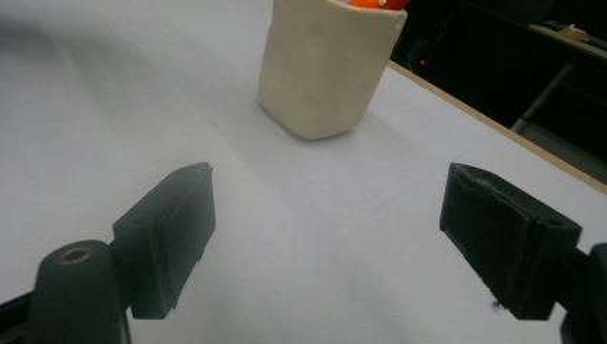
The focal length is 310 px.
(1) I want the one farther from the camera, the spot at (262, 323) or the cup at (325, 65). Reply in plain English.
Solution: Comparing the cup at (325, 65) and the spot at (262, 323), the more distant object is the cup at (325, 65).
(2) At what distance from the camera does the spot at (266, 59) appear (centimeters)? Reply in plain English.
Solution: The camera is separated from the spot at (266, 59) by 25.2 centimeters.
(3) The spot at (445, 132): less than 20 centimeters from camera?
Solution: No.
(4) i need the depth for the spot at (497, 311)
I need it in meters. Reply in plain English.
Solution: The depth of the spot at (497, 311) is 0.181 meters.
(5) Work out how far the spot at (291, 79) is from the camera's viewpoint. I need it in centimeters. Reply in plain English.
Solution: The distance from the camera to the spot at (291, 79) is 23.5 centimeters.
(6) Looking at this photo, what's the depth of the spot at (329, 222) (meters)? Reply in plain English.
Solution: From the viewpoint of this photo, the spot at (329, 222) is 0.200 meters away.
